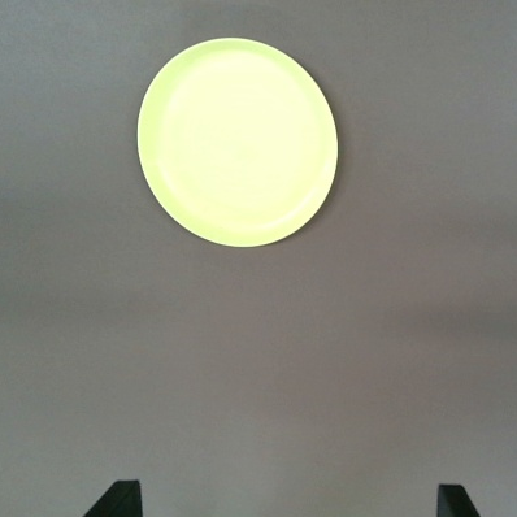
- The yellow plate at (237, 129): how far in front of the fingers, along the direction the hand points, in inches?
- 13.1 in in the pointing direction.
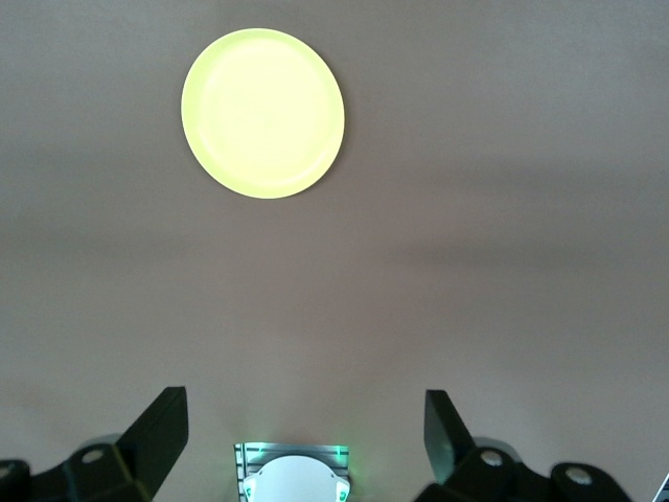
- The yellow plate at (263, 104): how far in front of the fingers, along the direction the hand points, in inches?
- 12.9 in in the pointing direction.
